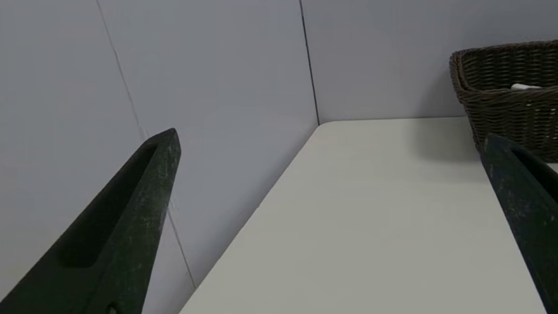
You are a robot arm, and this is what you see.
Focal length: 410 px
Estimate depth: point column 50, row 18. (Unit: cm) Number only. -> 27.2
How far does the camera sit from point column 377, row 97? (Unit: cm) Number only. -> 67.2
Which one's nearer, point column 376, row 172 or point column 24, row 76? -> point column 24, row 76
